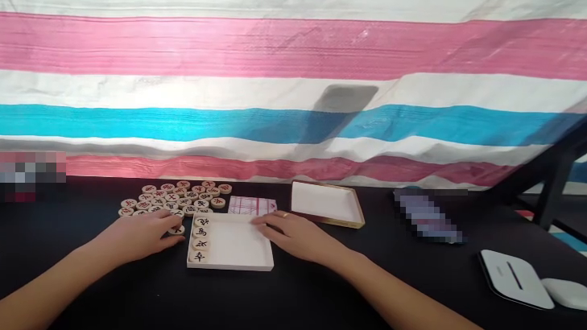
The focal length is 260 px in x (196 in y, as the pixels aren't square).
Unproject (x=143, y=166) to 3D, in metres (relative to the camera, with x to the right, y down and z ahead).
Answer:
(-0.282, -0.002, 0.442)

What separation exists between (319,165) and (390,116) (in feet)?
0.494

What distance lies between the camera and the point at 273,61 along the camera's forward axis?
34.5cm

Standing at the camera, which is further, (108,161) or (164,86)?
(108,161)

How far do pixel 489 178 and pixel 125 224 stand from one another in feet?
2.424

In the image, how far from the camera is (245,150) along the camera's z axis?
17.74 inches

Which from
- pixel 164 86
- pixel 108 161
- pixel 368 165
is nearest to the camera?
pixel 164 86

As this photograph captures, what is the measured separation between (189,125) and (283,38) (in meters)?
0.186

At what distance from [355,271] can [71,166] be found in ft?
1.724

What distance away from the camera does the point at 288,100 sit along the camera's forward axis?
0.391 m

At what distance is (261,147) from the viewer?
0.455m

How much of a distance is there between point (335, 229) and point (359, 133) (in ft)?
0.724

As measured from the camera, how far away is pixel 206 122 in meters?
0.395

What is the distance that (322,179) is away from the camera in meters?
0.576

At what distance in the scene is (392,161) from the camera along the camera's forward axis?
1.955ft

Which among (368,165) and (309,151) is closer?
(309,151)

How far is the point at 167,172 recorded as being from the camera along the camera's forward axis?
0.485m

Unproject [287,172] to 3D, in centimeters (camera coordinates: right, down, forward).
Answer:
(-1.5, 1.9, 54.4)

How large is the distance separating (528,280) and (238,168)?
48.7cm

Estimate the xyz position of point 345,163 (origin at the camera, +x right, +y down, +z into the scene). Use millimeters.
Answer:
(91, -2, 548)

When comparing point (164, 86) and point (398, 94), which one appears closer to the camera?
point (164, 86)

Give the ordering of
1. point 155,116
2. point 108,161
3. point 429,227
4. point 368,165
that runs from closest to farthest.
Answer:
point 155,116, point 108,161, point 429,227, point 368,165

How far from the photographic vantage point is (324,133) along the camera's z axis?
46.5cm
